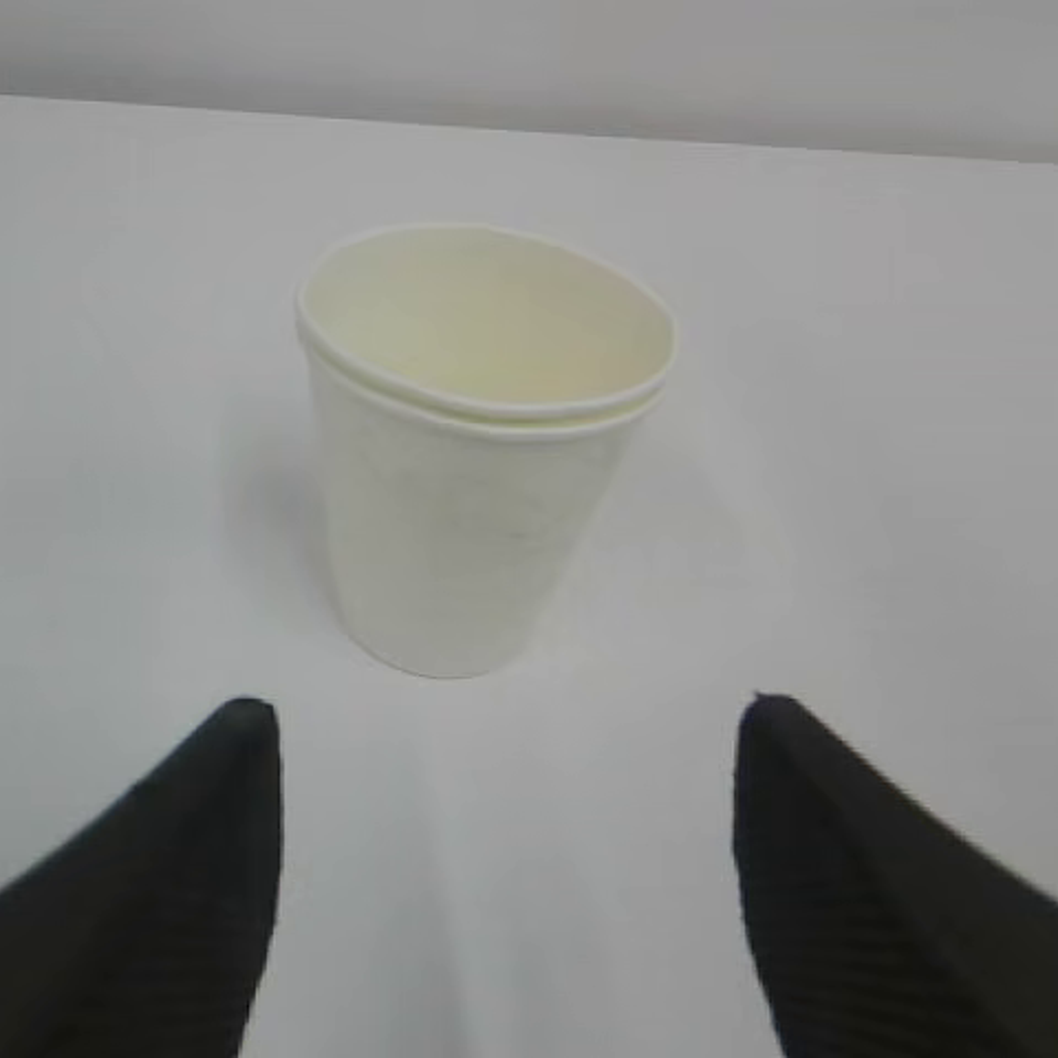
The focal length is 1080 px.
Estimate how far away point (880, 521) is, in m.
0.318
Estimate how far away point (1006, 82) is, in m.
0.551
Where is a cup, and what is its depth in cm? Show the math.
Position in the image: (486, 364)
Endpoints: (340, 605), (535, 239)
Size in pixels = √((535 - 340)² + (605 - 239)²) = 415 px
Physical size ≈ 9.5 cm
Depth = focal length × physical size / size in pixels = 1080 × 9.5 / 415 = 24.7 cm
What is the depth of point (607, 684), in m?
0.256
